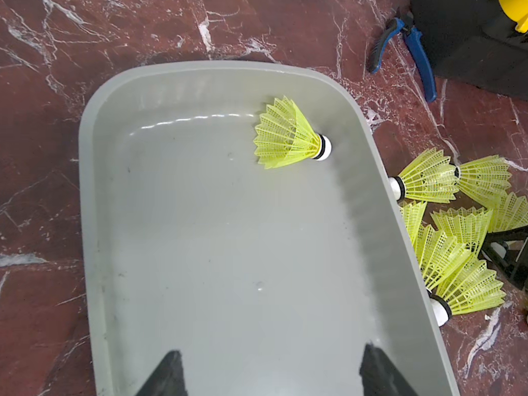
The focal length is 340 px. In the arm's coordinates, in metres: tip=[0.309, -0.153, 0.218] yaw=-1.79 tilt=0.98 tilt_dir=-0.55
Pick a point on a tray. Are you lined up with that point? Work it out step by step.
Tray: pixel (249, 266)
Spot straight below the gripper: (159, 347)
Offset right in the image ~ 0.069 m
Offset up in the image ~ 0.062 m
Image right, in the arm's axes = (cos(yaw), sin(yaw)) = (cos(-1.79), sin(-1.79)) = (-0.217, -0.976)
Image up, in the arm's axes = (-sin(yaw), cos(yaw)) = (0.976, -0.217)
Move = offset right * image right + offset up * image up = 0.069 * (-0.217, -0.976) + 0.062 * (0.976, -0.217) = (0.046, -0.081) m
New position = tip + move = (0.309, -0.153) + (0.046, -0.081) = (0.355, -0.234) m
Length of the move = sqrt(0.046**2 + (-0.081)**2) = 0.093 m
Lined up (within 0.02 m)? 0.093 >= 0.02, so no
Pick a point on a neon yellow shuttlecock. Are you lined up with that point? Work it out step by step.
Neon yellow shuttlecock: pixel (483, 175)
Spot straight below the gripper: (159, 347)
Offset right in the image ~ 0.362 m
Offset up in the image ~ 0.179 m
Image right, in the arm's axes = (cos(yaw), sin(yaw)) = (cos(-1.79), sin(-1.79)) = (-0.217, -0.976)
Image up, in the arm's axes = (-sin(yaw), cos(yaw)) = (0.976, -0.217)
Move = offset right * image right + offset up * image up = 0.362 * (-0.217, -0.976) + 0.179 * (0.976, -0.217) = (0.096, -0.392) m
New position = tip + move = (0.309, -0.153) + (0.096, -0.392) = (0.405, -0.545) m
Length of the move = sqrt(0.096**2 + (-0.392)**2) = 0.404 m
Lined up (within 0.02 m)? 0.404 >= 0.02, so no
